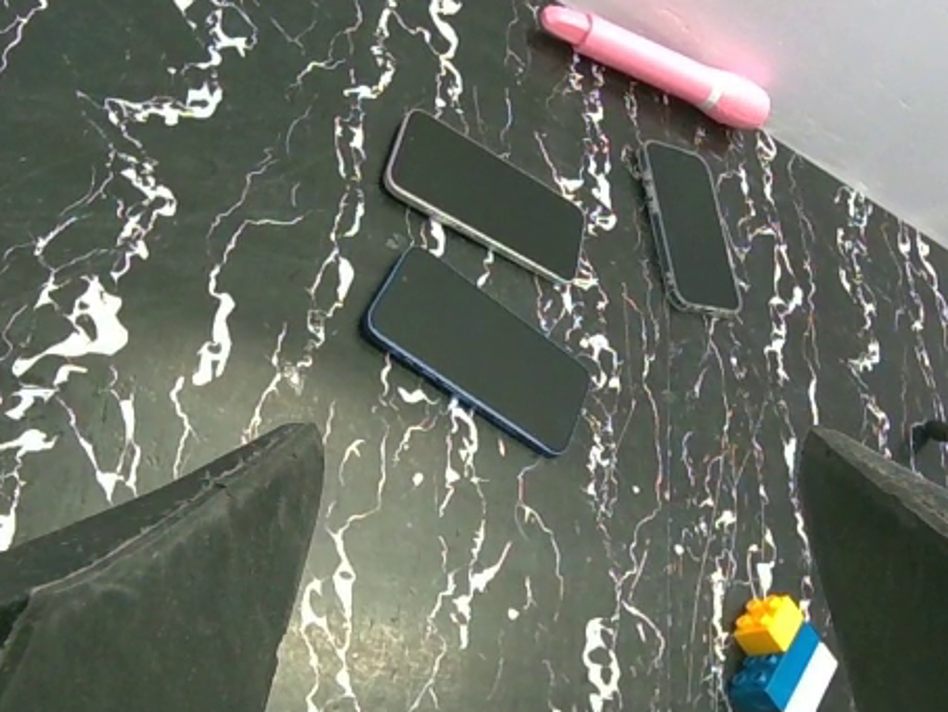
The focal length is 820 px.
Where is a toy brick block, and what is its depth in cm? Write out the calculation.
Location: (769, 623)
Edges: (734, 629), (801, 621)
Span in pixels = sqrt((801 - 734)^2 + (629 - 621)^2) = 67 px
Physical span ≈ 4.3 cm
Depth = focal length * physical span / span in pixels = 820 * 4.3 / 67 = 52.6 cm
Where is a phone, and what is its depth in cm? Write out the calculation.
Location: (444, 174)
Edges: (394, 145), (579, 251)
Span in pixels = sqrt((579 - 394)^2 + (251 - 145)^2) = 213 px
Physical span ≈ 14.5 cm
Depth = focal length * physical span / span in pixels = 820 * 14.5 / 213 = 55.8 cm
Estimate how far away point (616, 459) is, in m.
0.536
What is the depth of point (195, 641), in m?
0.101
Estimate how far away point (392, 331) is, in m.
0.464
